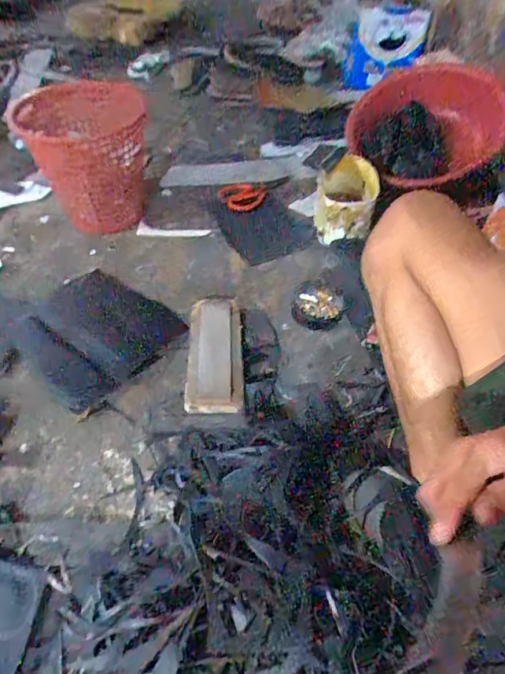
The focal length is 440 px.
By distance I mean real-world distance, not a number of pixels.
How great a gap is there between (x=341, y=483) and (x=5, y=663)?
0.43 m

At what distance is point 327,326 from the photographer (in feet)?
2.65

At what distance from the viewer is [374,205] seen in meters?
0.91

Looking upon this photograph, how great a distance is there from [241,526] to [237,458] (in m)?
0.10

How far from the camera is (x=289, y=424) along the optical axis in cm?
67.5

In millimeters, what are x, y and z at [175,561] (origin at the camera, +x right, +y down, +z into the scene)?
(-92, 268, 527)

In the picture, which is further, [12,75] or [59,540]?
[12,75]

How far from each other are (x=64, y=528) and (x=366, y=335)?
55.5cm

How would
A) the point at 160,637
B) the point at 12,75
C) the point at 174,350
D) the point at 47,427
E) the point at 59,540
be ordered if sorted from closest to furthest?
the point at 160,637
the point at 59,540
the point at 47,427
the point at 174,350
the point at 12,75

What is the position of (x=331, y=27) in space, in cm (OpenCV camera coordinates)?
(25.3, -99.2, 141.3)

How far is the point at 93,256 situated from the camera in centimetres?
100.2

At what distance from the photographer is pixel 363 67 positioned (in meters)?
1.46

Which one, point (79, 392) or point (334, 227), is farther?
point (334, 227)

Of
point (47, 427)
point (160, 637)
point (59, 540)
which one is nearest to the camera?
point (160, 637)

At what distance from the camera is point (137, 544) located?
56.0cm

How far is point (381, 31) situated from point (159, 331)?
123.3 centimetres

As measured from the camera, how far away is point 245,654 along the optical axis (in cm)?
43.9

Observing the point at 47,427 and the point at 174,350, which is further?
the point at 174,350

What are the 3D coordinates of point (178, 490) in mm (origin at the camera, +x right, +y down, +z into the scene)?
(-102, 210, 604)

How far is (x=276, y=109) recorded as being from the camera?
1149mm

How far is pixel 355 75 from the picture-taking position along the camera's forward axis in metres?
1.46

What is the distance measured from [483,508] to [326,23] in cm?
153.5

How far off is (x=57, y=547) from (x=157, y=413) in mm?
221
